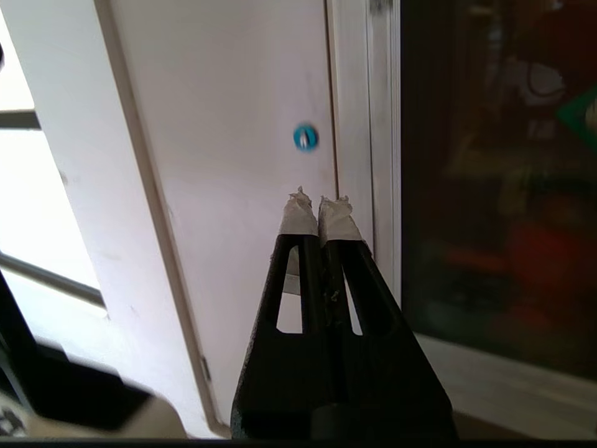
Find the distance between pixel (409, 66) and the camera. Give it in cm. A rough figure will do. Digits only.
43
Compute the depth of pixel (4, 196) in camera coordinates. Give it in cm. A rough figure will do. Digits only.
180
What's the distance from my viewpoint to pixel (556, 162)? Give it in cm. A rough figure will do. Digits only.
41
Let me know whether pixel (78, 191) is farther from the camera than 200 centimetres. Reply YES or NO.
NO
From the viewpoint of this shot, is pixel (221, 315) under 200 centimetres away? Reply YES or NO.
YES
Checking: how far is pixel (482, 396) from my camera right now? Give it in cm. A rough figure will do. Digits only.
54
